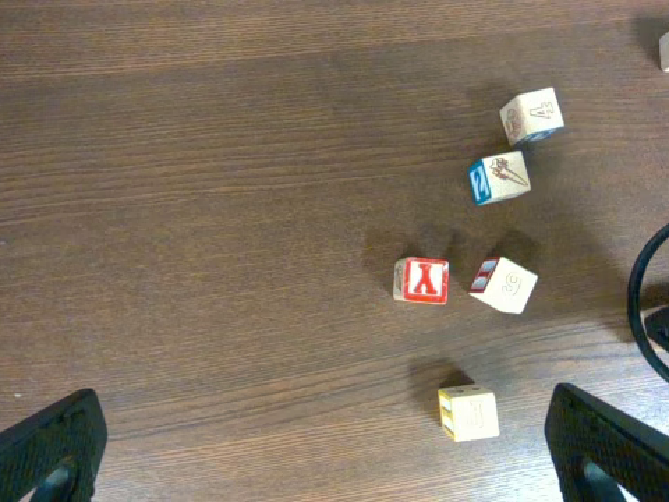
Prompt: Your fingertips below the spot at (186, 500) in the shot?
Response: No.

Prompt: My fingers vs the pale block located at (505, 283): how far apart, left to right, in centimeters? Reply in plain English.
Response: Laterally, the pale block located at (505, 283) lies away from the gripper tips by 12.4 cm to the right.

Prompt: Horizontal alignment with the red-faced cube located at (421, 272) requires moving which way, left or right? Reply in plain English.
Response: To reach the red-faced cube located at (421, 272), the hand has to go right.

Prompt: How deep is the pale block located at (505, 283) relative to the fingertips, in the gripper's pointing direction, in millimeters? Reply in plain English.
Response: Ignoring sideways offset, the pale block located at (505, 283) is ahead of the fingertips along the gripper's axis by 204 mm.

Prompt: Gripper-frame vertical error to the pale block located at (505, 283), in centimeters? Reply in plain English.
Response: The gripper's vertical error to the pale block located at (505, 283), expressed in its own frame, is 8.7 cm down.

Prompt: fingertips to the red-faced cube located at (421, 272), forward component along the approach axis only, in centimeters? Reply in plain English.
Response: In the gripper's forward direction, the gap from the tips to the red-faced cube located at (421, 272) measures 20.3 cm.

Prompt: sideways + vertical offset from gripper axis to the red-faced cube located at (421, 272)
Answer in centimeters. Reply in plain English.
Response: The in-plane displacement from the gripper axis to the red-faced cube located at (421, 272) amounts to 6.4 cm to the right and 7.8 cm down.

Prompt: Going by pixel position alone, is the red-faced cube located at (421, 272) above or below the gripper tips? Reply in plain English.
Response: The red-faced cube located at (421, 272) appears above the gripper tips in the image.

